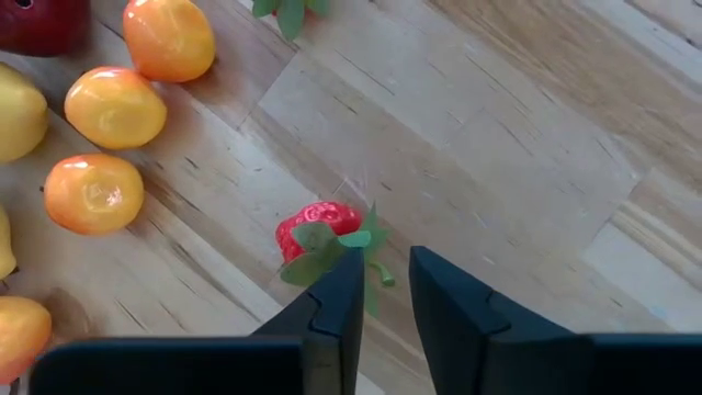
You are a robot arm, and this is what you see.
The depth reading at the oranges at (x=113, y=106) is 5.0 in.
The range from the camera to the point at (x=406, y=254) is 5.5 in.
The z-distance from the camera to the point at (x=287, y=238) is 5.2 in.
